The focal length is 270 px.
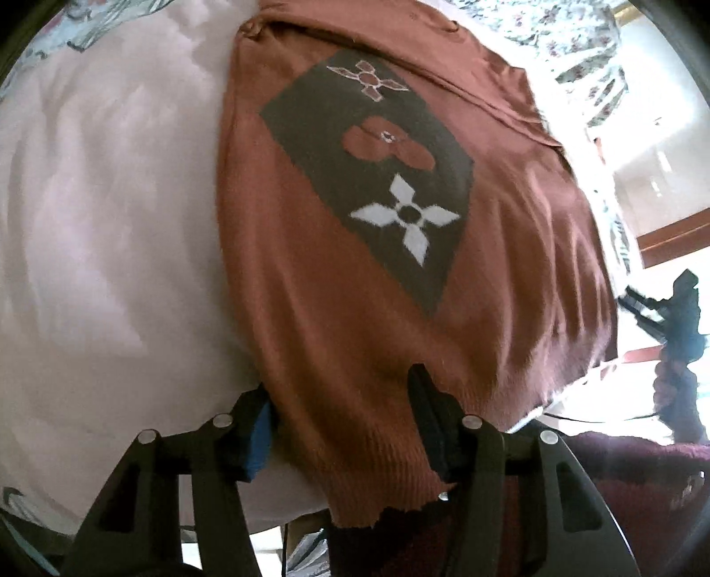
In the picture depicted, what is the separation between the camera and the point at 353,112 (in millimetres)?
166

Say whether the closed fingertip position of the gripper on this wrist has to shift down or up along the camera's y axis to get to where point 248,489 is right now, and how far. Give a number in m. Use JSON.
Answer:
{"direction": "down", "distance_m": 0.057}

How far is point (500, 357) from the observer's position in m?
0.159

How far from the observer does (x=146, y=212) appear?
109 millimetres

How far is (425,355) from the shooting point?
5.64 inches

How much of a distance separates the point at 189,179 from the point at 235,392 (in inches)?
4.50

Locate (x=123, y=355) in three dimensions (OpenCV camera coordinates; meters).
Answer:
(-0.107, 0.027, 0.095)

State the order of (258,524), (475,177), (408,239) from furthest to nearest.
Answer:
(475,177) → (408,239) → (258,524)

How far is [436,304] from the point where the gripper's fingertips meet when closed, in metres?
0.066

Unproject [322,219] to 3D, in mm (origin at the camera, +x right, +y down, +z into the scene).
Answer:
(-14, -42, 143)

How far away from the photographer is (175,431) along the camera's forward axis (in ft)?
0.317

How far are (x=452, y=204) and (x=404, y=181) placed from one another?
41 millimetres

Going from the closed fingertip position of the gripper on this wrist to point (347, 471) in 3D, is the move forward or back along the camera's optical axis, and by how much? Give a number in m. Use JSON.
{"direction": "back", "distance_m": 0.021}

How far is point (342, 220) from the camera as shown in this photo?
147 millimetres

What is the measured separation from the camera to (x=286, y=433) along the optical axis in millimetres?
109

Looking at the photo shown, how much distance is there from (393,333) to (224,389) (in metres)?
0.089

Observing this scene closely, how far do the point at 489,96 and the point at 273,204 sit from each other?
0.356 m

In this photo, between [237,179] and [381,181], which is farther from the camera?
[381,181]

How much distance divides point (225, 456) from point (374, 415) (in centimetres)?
7.4

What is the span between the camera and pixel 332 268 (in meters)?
0.139

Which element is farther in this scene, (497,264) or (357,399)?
(497,264)

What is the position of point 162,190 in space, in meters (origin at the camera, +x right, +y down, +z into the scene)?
(-0.101, -0.058, 0.114)

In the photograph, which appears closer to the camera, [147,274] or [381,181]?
[147,274]

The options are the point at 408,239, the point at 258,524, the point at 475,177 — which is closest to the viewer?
the point at 258,524

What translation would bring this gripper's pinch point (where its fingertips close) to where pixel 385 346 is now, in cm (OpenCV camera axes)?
(1.9, -1.0, 0.6)

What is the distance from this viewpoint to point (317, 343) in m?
0.124

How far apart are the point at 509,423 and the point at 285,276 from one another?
0.176 m
